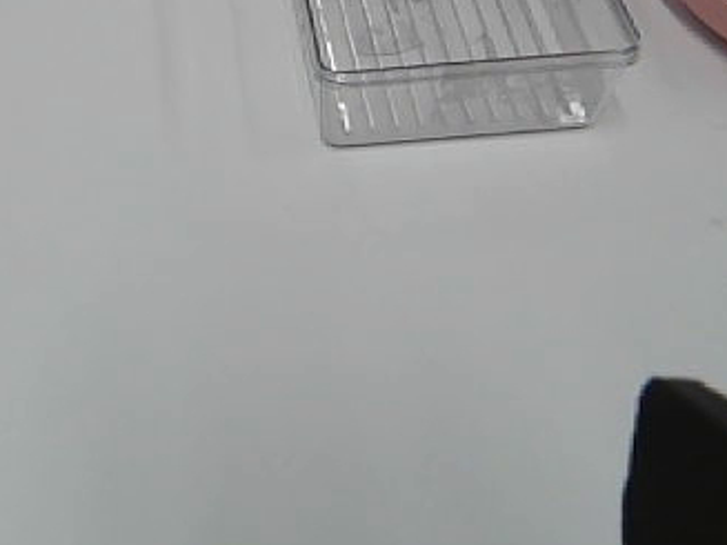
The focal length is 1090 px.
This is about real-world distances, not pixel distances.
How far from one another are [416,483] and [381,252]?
98 millimetres

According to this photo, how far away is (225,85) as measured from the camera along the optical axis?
492mm

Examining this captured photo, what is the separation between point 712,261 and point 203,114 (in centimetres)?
21.8

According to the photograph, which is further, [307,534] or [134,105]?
[134,105]

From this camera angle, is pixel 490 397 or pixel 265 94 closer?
pixel 490 397

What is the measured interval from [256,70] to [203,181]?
72 millimetres

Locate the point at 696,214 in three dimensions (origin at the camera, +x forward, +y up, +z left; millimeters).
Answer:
(473, 25, -135)

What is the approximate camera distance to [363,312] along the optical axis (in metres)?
0.428

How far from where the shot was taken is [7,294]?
0.417 meters

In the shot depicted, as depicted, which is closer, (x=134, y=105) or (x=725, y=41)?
(x=134, y=105)

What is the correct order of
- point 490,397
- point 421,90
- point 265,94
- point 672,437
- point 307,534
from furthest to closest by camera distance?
1. point 265,94
2. point 421,90
3. point 490,397
4. point 307,534
5. point 672,437

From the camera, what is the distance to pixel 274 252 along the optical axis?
0.441m

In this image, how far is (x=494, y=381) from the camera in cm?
41.7

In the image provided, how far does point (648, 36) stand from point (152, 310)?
27.4 cm

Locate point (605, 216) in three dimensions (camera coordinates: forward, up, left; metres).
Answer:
(0.468, 0.024, -0.098)

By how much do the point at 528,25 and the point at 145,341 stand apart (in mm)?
247

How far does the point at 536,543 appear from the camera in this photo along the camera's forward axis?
1.256 feet

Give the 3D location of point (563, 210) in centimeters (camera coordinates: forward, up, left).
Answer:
(46.8, 2.6, -8.2)

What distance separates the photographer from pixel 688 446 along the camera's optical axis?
11.4cm

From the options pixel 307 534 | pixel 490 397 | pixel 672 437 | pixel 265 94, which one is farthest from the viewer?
pixel 265 94

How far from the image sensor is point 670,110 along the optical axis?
1.662 ft

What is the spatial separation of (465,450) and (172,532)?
106 millimetres

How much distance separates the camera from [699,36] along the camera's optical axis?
1.760ft
